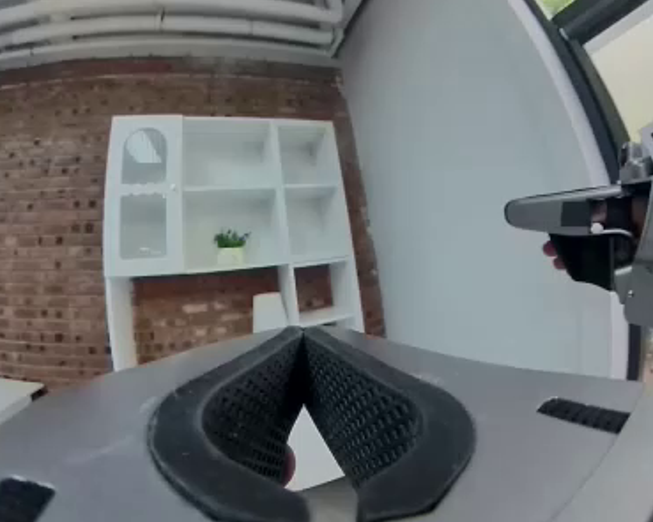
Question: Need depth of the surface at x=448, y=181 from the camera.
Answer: 106.3 centimeters

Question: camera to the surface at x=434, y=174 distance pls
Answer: 111.8 centimeters

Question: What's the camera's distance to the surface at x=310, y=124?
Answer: 113.2 centimeters

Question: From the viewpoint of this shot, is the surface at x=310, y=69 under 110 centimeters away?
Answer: Nope

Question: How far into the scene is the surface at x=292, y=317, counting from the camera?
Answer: 110.7 centimeters

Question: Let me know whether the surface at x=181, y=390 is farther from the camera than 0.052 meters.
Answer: Yep

